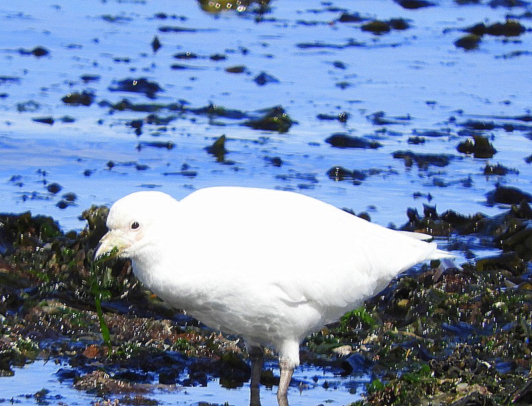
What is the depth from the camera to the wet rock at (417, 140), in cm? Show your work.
Opposite edges: (407, 140), (425, 140)
Physical size across the view ≈ 18.8 cm
Size in pixels = 425 − 407 = 18 px
Focal length ≈ 1050 px
Distance = focal length × physical size / size in pixels = 1050 × 18.8 / 18 = 1096.7 cm
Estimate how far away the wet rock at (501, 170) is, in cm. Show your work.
Opposite edges: (483, 170), (518, 171)
Physical size across the view ≈ 33.1 cm
Size in pixels = √((518 − 483)² + (171 − 170)²) = 35 px
Distance = focal length × physical size / size in pixels = 1050 × 33.1 / 35 = 993.0 cm
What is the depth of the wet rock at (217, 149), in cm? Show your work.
Opposite edges: (206, 151), (225, 136)
Physical size across the view ≈ 23.8 cm
Size in pixels = √((225 − 206)² + (151 − 136)²) = 24 px
Distance = focal length × physical size / size in pixels = 1050 × 23.8 / 24 = 1041.2 cm
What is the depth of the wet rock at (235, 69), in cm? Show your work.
Opposite edges: (225, 70), (246, 69)
Physical size across the view ≈ 27.3 cm
Size in pixels = √((246 − 225)² + (70 − 69)²) = 21 px
Distance = focal length × physical size / size in pixels = 1050 × 27.3 / 21 = 1365.0 cm
